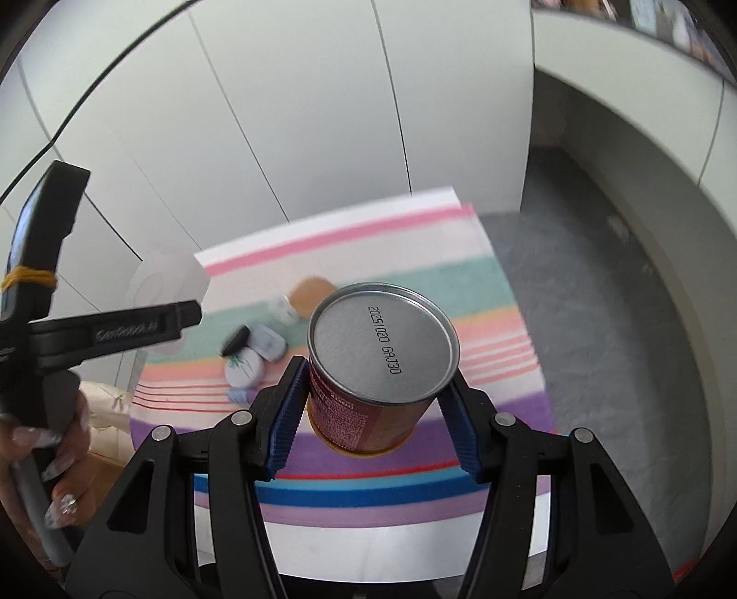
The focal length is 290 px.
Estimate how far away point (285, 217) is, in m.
1.03
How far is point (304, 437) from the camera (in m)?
0.29
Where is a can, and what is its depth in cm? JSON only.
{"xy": [382, 346], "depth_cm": 9.6}
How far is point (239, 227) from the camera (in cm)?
105.3
